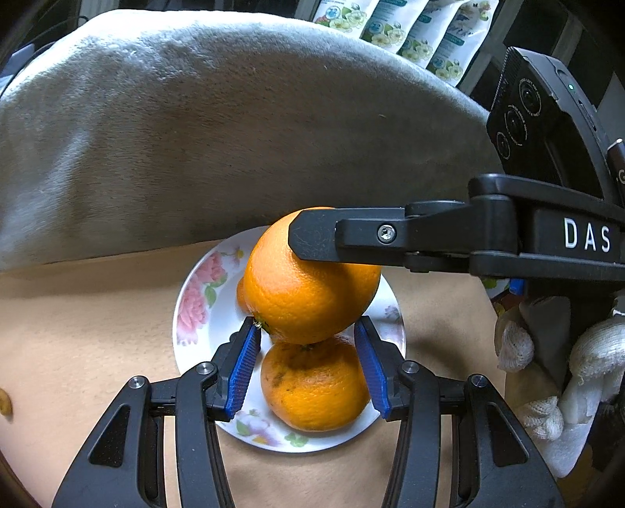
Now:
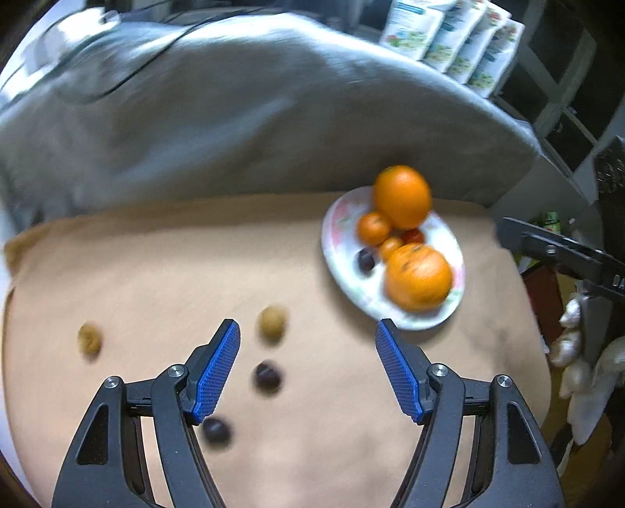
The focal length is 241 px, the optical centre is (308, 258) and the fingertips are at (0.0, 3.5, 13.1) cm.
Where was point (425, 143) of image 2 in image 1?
[343, 155]
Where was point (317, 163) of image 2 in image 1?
[161, 211]
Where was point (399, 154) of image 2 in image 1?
[298, 177]
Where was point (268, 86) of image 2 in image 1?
[69, 120]
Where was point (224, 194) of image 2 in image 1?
[81, 258]
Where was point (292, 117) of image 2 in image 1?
[99, 156]
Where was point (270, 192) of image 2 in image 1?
[132, 251]
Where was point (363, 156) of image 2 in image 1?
[231, 189]
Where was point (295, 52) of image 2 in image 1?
[90, 63]
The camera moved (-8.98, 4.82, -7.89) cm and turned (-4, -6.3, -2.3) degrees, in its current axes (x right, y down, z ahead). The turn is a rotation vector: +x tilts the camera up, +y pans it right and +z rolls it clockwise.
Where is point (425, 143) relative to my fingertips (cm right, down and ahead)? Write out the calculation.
In image 1: (343, 155)
Lens distortion: too large to triangulate
Depth ≈ 22.9 cm
Right of the camera ≈ 13.5 cm
Down from the camera ≈ -13.1 cm
From the fingertips = (right, down, depth) − fingertips = (13.5, -13.1, 22.9) − (0.0, 3.5, 13.1) = (13.5, -16.6, 9.8) cm
Between the fingers? no
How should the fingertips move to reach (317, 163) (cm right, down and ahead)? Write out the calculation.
In image 1: (161, 211)
Lens distortion: too large to triangulate
Depth ≈ 22.4 cm
Right of the camera ≈ 0.9 cm
Down from the camera ≈ -9.3 cm
From the fingertips = (right, down, depth) − fingertips = (0.9, -9.3, 22.4) − (0.0, 3.5, 13.1) = (0.9, -12.8, 9.3) cm
Between the fingers? no
